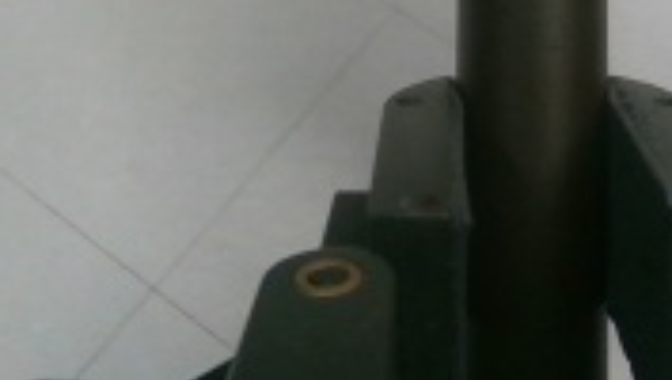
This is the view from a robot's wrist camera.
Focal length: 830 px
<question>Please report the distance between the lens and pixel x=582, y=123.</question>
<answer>approximately 87 millimetres</answer>
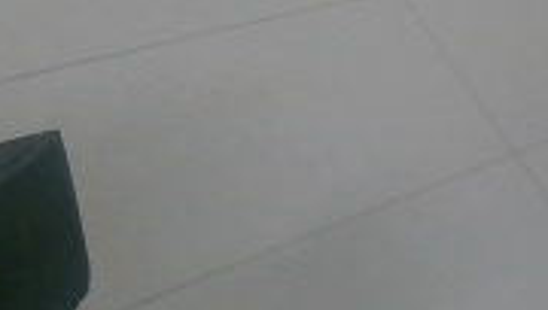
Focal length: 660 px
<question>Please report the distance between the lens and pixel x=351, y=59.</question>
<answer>approximately 266 millimetres</answer>
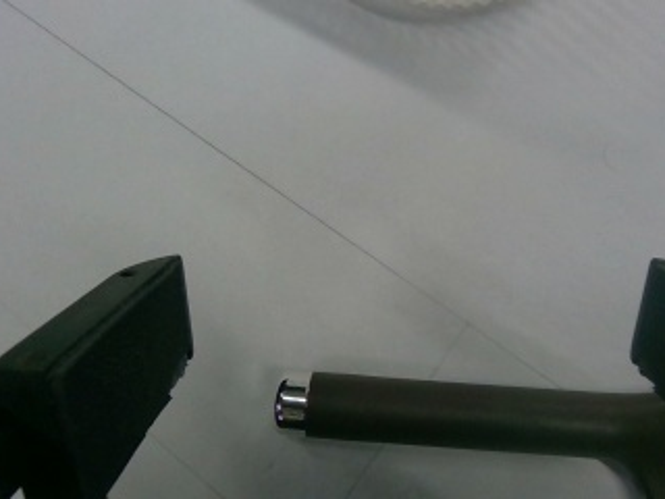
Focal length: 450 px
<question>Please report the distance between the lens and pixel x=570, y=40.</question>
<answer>approximately 163 millimetres</answer>
